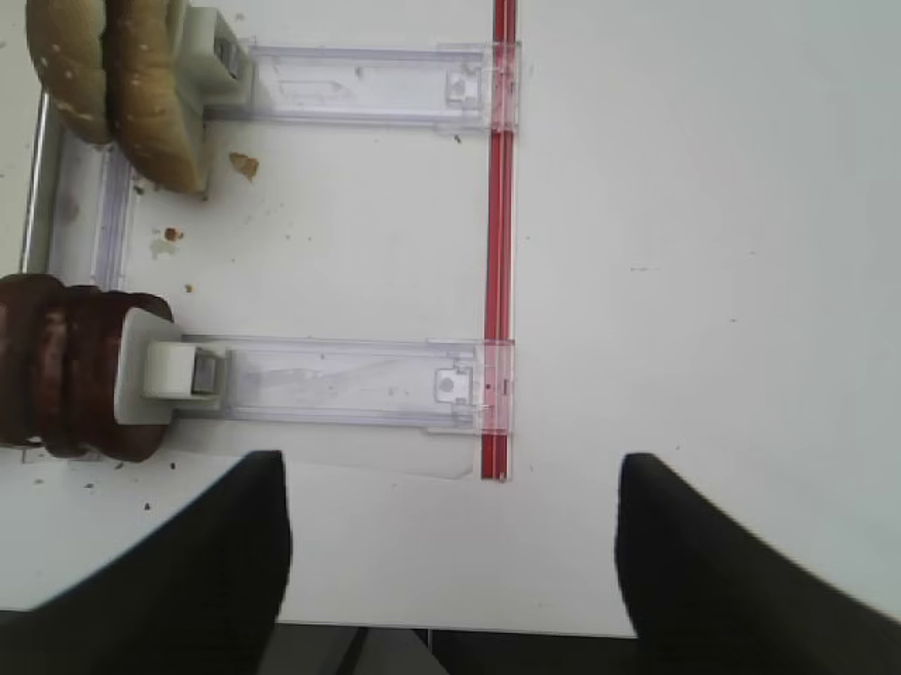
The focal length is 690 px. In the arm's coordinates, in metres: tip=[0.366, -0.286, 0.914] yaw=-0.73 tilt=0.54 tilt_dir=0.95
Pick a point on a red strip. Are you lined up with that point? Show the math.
Red strip: pixel (496, 449)
Spot straight below the gripper: (475, 460)
Gap right in the picture ≈ 0.009 m
Gap up in the picture ≈ 0.005 m
Picture right, in the arm's axes = (cos(yaw), sin(yaw)) = (cos(-0.73), sin(-0.73)) = (0.745, -0.667)
Picture up, in the arm's axes = (-sin(yaw), cos(yaw)) = (0.667, 0.745)
Move = gap right · picture right + gap up · picture up = 0.009 · (0.745, -0.667) + 0.005 · (0.667, 0.745) = (0.010, -0.002) m
Target = tip + move = (0.366, -0.286) + (0.010, -0.002) = (0.376, -0.288) m
Distance to move = √(0.010² + (-0.002)²) = 0.010 m
Lined up (within 0.02 m)? 0.010 < 0.02, so yes
